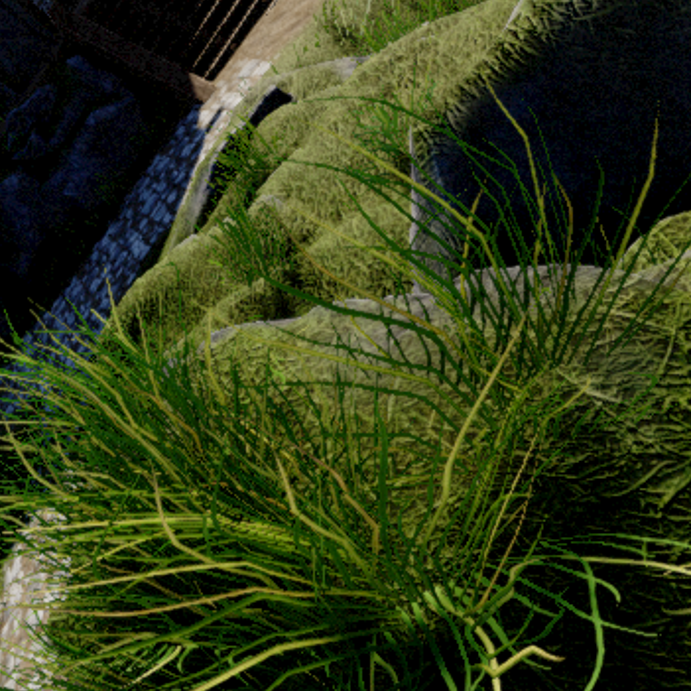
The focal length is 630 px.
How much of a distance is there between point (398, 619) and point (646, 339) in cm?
97

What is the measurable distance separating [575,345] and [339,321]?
2.95 ft

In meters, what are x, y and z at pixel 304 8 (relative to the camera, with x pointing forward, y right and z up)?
(11.00, -0.77, 5.40)

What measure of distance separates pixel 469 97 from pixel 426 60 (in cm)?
252

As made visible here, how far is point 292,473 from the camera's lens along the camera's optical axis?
1.74m

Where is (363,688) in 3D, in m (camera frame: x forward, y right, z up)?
(1.39, 0.04, -0.79)

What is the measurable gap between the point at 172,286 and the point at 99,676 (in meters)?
4.39

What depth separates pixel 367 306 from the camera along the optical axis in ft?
8.04

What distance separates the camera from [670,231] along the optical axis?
8.90 feet

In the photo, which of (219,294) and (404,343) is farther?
(219,294)

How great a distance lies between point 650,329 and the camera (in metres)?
1.81

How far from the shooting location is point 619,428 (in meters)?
1.68

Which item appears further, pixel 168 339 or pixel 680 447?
pixel 168 339

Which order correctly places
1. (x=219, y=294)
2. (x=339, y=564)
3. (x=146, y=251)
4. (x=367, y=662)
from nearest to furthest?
1. (x=339, y=564)
2. (x=367, y=662)
3. (x=219, y=294)
4. (x=146, y=251)

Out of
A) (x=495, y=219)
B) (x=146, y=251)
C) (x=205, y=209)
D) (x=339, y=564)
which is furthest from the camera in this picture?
(x=146, y=251)

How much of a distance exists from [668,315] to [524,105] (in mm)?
1812

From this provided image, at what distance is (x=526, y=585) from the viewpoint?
1.52 m

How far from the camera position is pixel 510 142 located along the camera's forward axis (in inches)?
130

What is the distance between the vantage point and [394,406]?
1.98m

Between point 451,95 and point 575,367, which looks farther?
point 451,95

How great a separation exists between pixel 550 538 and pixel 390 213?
3418mm

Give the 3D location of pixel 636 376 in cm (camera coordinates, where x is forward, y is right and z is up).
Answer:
(174, 73, -9)

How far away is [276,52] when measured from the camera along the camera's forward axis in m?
10.6
